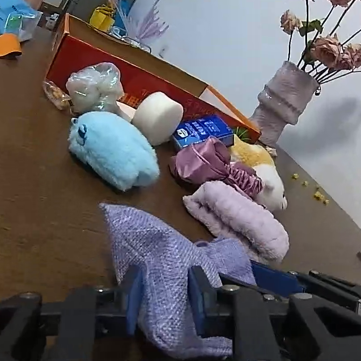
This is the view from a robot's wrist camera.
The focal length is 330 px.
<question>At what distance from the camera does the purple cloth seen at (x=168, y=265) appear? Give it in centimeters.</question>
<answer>Maybe 15.1cm.</answer>
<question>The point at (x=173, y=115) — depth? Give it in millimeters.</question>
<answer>Its depth is about 395mm.</answer>
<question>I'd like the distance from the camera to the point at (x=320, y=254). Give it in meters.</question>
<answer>Roughly 0.450m from the viewpoint.</answer>
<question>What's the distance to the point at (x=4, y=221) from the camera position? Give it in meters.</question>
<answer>The point at (x=4, y=221) sits about 0.173m away.</answer>
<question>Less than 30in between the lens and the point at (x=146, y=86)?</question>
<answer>yes</answer>
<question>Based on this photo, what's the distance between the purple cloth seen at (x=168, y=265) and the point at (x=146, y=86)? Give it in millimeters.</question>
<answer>Estimated: 308mm.</answer>
